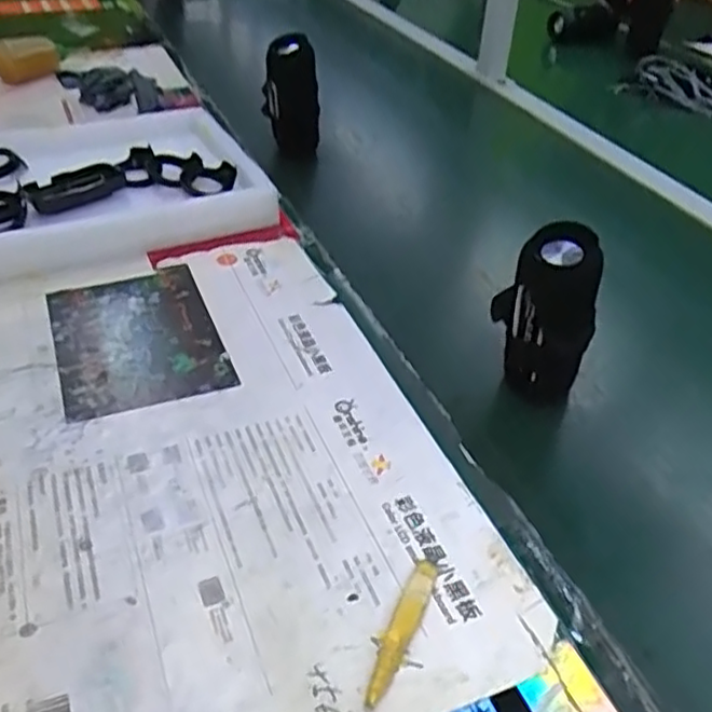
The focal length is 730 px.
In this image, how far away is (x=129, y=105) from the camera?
1257 mm

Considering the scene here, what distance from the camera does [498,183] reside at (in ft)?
4.239

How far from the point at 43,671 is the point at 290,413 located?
10.20 inches

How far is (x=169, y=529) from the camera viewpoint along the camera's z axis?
0.521 metres

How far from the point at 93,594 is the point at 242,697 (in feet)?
0.396

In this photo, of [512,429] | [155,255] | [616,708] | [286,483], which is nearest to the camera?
[616,708]

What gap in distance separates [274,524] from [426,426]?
0.520 feet

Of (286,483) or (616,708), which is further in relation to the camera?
(286,483)

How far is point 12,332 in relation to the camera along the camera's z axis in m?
0.681

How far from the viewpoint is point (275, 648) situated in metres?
0.451

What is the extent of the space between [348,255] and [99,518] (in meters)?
0.801

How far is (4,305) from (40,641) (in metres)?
0.378

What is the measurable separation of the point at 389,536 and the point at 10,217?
1.907 feet

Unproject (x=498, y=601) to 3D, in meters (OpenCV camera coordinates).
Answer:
(0.094, 0.162, 0.483)

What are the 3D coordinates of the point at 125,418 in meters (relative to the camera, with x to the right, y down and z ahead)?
(-0.191, 0.051, 0.608)

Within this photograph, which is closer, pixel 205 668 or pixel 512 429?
pixel 205 668

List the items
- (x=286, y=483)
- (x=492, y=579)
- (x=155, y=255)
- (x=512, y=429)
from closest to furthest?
(x=492, y=579) < (x=286, y=483) < (x=512, y=429) < (x=155, y=255)

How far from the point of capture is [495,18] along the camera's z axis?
134.0 cm

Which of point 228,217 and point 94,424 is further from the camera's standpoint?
point 228,217

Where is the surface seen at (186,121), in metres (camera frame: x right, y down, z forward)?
(-0.253, -0.349, 1.092)

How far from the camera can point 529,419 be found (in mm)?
661

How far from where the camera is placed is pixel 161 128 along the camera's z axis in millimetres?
1118

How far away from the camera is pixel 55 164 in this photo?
3.090 feet
